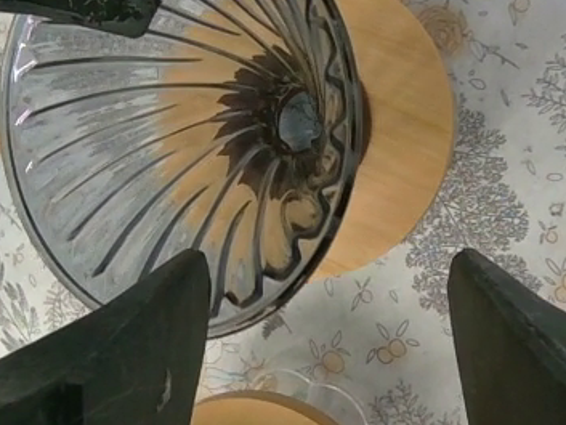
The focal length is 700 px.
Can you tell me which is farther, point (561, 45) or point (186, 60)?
point (561, 45)

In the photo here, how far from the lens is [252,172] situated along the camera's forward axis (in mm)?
218

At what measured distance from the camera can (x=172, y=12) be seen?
19.8cm

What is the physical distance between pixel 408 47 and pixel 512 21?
0.377 feet

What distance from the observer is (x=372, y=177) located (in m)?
0.255

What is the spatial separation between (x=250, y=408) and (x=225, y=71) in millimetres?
146

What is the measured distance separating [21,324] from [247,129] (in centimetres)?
28.8

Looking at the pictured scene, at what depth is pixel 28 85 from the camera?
0.194 metres

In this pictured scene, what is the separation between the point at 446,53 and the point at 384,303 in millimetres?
135

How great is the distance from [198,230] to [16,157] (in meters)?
0.053

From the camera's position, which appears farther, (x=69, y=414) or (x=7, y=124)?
(x=7, y=124)

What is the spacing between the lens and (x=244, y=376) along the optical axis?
0.402 meters

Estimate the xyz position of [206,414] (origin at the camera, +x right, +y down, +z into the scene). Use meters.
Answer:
(-0.032, 0.086, 0.303)

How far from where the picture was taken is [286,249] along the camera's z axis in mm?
167

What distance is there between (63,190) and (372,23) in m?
0.124

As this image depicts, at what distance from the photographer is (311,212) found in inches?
6.54

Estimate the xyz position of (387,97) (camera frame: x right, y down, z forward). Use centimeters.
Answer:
(3.8, -4.2, 25.1)

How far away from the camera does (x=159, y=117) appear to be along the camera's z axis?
21.5 centimetres

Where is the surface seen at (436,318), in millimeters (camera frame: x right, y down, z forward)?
(80, 55, 359)

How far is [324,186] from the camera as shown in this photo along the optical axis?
6.36 inches

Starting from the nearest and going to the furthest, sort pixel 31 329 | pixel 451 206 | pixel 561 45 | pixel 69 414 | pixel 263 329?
pixel 69 414, pixel 561 45, pixel 451 206, pixel 263 329, pixel 31 329

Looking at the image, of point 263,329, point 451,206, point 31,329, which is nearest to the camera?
point 451,206

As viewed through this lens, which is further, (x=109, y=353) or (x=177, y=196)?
(x=177, y=196)
